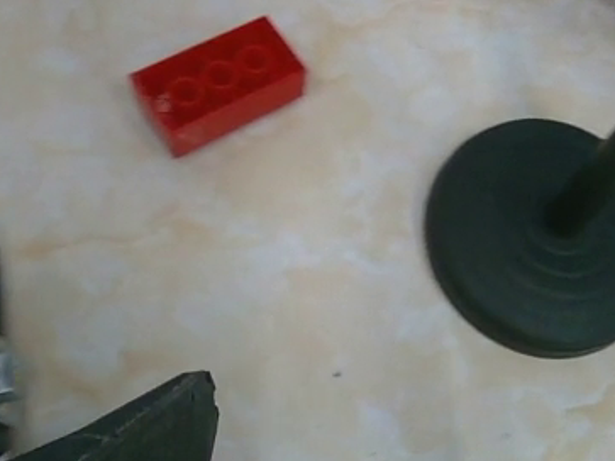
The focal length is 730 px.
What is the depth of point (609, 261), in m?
0.32
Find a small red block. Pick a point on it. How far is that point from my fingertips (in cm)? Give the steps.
Where the fingertips would meet: pixel (420, 397), depth ≈ 14.9 cm
Small red block: pixel (226, 80), depth ≈ 29.7 cm
Forward = object depth − fingertip depth = 29.7 − 14.9 = 14.8 cm
Right of the fingertips ≈ -7.9 cm
Down from the fingertips ≈ -10.9 cm
Distance = √(forward² + right² + down²) = √(14.8² + (-7.9)² + (-10.9)²) = 20.0 cm
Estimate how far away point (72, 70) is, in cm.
30.5
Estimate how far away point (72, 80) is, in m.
0.30
